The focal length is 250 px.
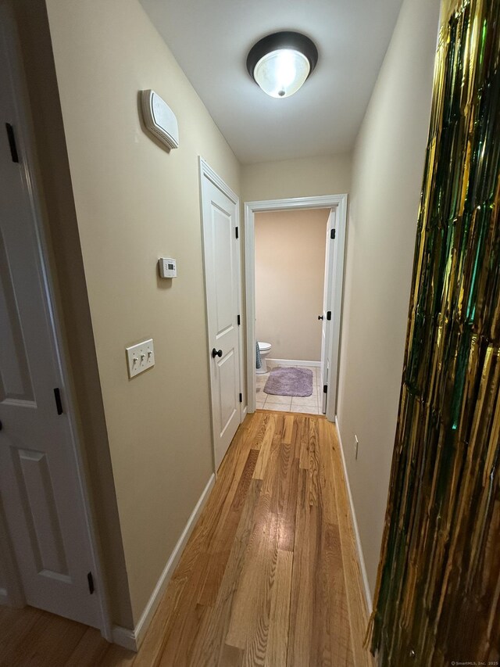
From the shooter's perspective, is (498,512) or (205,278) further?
(205,278)

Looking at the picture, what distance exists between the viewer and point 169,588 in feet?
3.99

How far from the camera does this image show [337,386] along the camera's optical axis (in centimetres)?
250

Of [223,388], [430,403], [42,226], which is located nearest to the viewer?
[430,403]

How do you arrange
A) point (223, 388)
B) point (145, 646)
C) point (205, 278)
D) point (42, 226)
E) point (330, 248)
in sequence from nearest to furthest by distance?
1. point (42, 226)
2. point (145, 646)
3. point (205, 278)
4. point (223, 388)
5. point (330, 248)

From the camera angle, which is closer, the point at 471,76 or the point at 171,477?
the point at 471,76

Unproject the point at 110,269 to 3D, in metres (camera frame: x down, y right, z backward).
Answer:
(-0.22, -0.47, -0.85)

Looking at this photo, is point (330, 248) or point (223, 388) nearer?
point (223, 388)

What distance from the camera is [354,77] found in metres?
1.34

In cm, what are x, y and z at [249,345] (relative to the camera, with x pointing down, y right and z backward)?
(12, 0, -261)

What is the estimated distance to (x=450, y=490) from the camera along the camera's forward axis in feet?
1.77

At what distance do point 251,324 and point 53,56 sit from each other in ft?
6.85

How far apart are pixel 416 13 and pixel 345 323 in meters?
1.71

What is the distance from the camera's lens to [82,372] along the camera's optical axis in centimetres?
82

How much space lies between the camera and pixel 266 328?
428cm

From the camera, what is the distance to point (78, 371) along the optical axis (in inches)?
32.1

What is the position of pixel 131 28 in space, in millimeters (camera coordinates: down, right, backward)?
(-1115, -433, -927)

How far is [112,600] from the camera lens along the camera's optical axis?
988 millimetres

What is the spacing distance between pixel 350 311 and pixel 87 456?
186 cm

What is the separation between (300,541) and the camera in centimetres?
141

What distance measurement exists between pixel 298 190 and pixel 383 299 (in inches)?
63.1

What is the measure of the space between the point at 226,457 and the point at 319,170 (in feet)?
8.40

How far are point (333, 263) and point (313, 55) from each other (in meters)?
1.43
